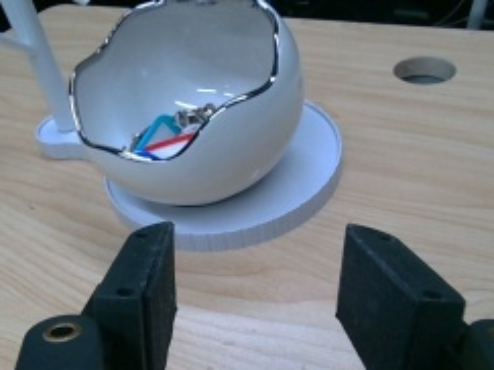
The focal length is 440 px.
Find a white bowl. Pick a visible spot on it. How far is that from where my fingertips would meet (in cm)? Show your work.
Where the fingertips would meet: pixel (257, 269), depth ≈ 11.2 cm
White bowl: pixel (190, 55), depth ≈ 30.6 cm
Forward = object depth − fingertip depth = 30.6 − 11.2 = 19.4 cm
Right of the fingertips ≈ -3.2 cm
Down from the fingertips ≈ -13.7 cm
Total distance = √(forward² + right² + down²) = √(19.4² + (-3.2)² + (-13.7)²) = 24.0 cm
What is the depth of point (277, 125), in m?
0.23
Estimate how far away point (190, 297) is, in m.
0.25
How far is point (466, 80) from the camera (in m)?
0.36
